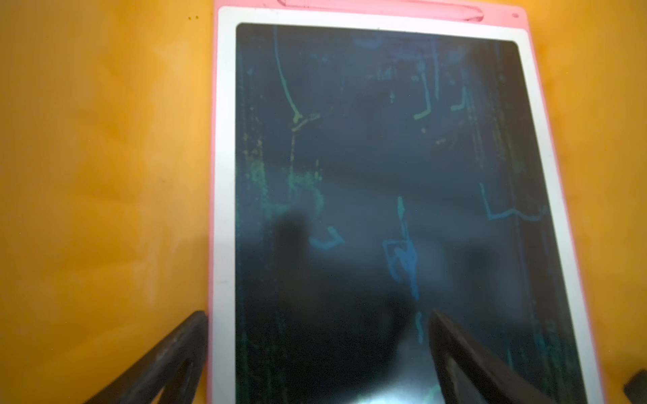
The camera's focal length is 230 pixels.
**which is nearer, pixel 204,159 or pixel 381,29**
That would be pixel 204,159.

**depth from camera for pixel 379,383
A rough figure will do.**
It's roughly 0.10 m from the lens.

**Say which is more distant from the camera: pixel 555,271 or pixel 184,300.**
Pixel 555,271 is the farther one.

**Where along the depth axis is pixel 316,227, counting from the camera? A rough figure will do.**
0.10 m from the camera.

